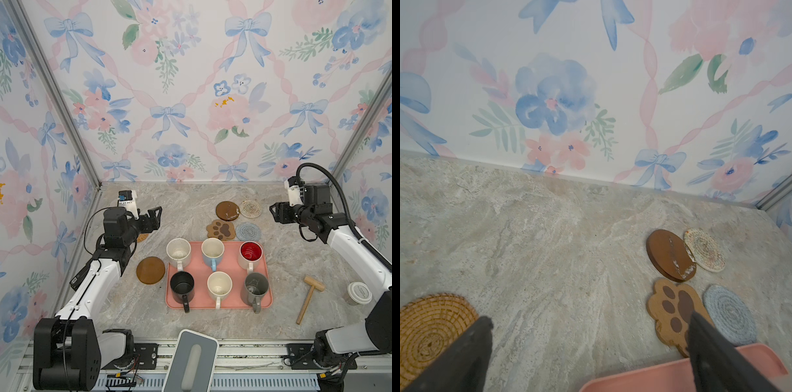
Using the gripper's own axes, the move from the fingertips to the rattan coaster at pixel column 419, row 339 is 7.2 inches to the left, 5.8 inches down and 3.4 inches forward.
